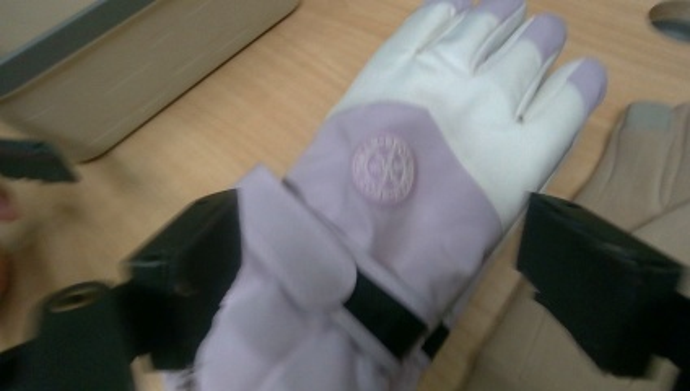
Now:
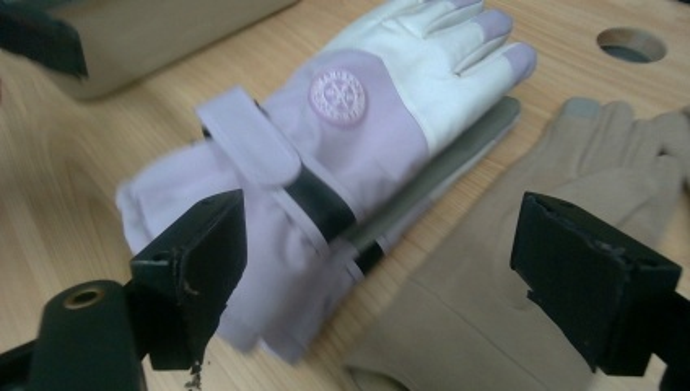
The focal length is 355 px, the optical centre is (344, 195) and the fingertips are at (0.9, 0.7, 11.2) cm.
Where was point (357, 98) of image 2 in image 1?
[405, 166]
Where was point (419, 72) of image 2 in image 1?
[473, 121]
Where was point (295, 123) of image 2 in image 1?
[337, 207]
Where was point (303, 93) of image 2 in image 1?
[341, 166]
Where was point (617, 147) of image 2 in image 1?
out of view
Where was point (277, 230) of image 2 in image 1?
[343, 360]
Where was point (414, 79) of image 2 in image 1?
[468, 131]
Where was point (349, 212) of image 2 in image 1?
[420, 321]
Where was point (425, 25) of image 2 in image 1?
[470, 54]
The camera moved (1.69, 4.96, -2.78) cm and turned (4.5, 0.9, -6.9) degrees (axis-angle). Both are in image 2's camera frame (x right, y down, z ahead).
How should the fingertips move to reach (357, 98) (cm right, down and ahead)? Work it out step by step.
Match in image 1: (405, 166)
Lens distortion: small
With the camera's turn undone = (405, 166) rotated by (-4.5, -0.9, 6.9) degrees = (400, 201)
Disparity in y = 201 - 98 = 103 px
Pixels from centre = 201 - 195 = 6 px
Depth = (focal length * move down - pixels from centre * move ahead) / disparity = (355 * 4.96 - 6 * (-2.78)) / 103 = (1760.8 - (-16.68)) / 103 = 1777.48 / 103 = 17.3 cm
Right of the camera = (x - centre x) * depth / focal length = (357 - 344) * 17.3 / 355 = 0.6 cm
Down from the camera = (y - centre y) * depth / focal length = (98 - 195) * 17.3 / 355 = -4.7 cm
From the fingertips = (right, down, depth) - fingertips = (0.6, -4.7, 17.3) - (0.9, 0.7, 11.2) = (-0.3, -5.4, 6.1) cm
Is that point where the fingertips would close? no
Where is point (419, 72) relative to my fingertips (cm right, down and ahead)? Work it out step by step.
Match in image 1: (473, 121)
Lens distortion: small
With the camera's turn undone = (473, 121) rotated by (-4.5, -0.9, 6.9) degrees = (471, 165)
Disparity in y = 165 - 72 = 93 px
Pixels from centre = 165 - 195 = -30 px
Depth = (focal length * move down - pixels from centre * move ahead) / disparity = (355 * 4.96 - (-30) * (-2.78)) / 93 = (1760.8 - 83.4) / 93 = 1677.4 / 93 = 18.0 cm
Right of the camera = (x - centre x) * depth / focal length = (419 - 344) * 18.0 / 355 = 3.8 cm
Down from the camera = (y - centre y) * depth / focal length = (72 - 195) * 18.0 / 355 = -6.2 cm
From the fingertips = (right, down, depth) - fingertips = (3.8, -6.2, 18.0) - (0.9, 0.7, 11.2) = (2.9, -6.9, 6.8) cm
Is that point where the fingertips would close? no
